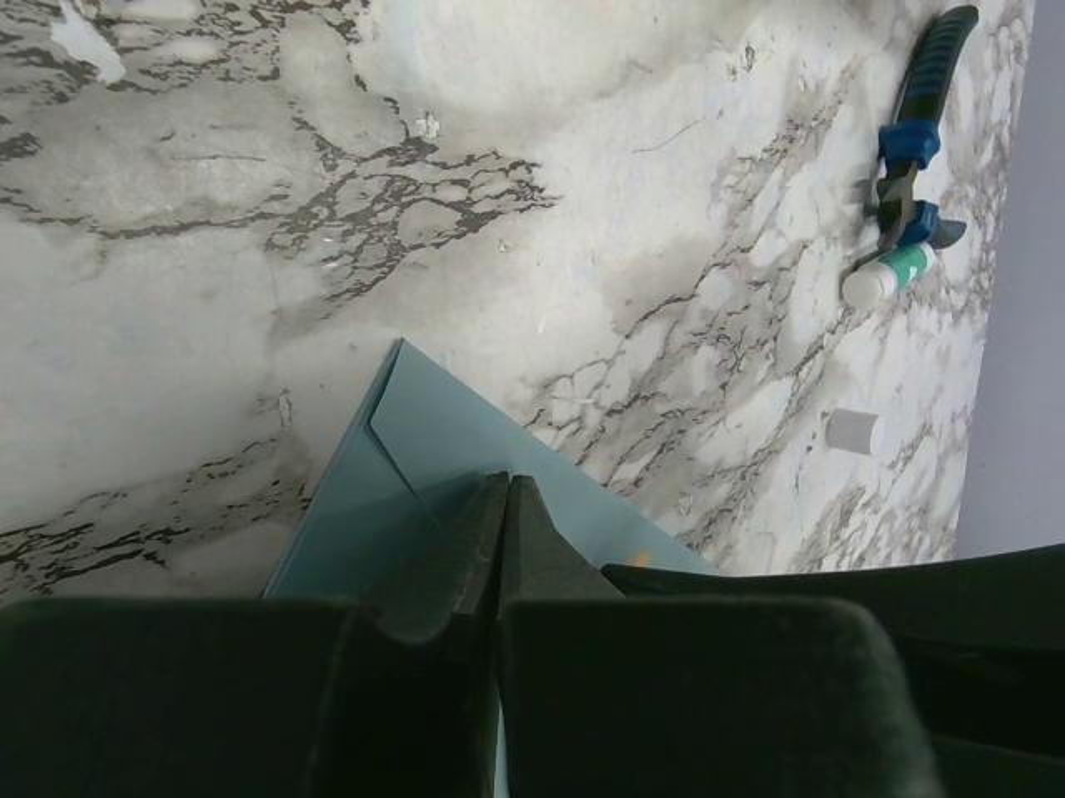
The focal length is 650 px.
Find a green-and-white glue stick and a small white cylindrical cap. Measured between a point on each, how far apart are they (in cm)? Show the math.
Green-and-white glue stick: at (882, 278), depth ~ 28.5 cm
Small white cylindrical cap: at (852, 431), depth ~ 30.8 cm
Difference in the image plane ~ 6.8 cm
Depth difference = 30.8 - 28.5 = 2.3 cm
Total distance = sqrt(difference in the image plane**2 + depth difference**2) = sqrt(6.8**2 + 2.3**2) = 7.2 cm
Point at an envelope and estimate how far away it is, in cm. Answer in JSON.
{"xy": [423, 439], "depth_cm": 13.5}
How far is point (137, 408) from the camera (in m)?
0.096
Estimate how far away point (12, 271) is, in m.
0.083
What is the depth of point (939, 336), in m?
0.447
